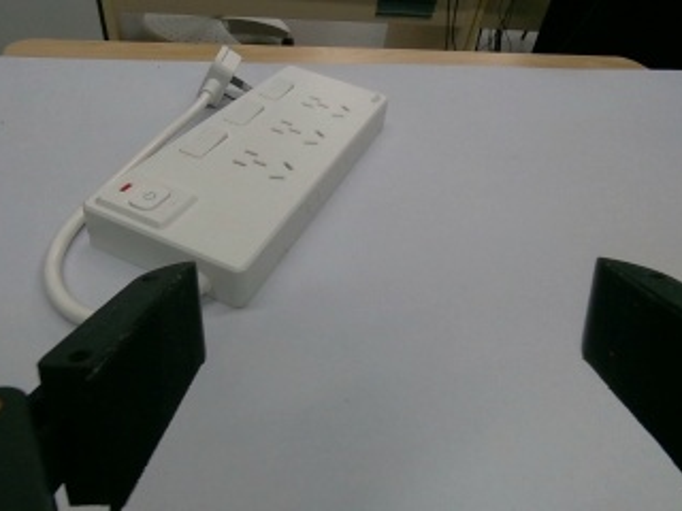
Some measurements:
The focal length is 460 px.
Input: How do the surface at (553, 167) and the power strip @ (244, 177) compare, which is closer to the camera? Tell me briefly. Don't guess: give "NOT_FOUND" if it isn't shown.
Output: The power strip @ (244, 177) sits closer.
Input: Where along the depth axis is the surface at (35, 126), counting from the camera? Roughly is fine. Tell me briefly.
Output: The depth is 29 centimetres.
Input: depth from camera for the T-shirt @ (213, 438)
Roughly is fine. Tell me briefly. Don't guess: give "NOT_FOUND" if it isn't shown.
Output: NOT_FOUND
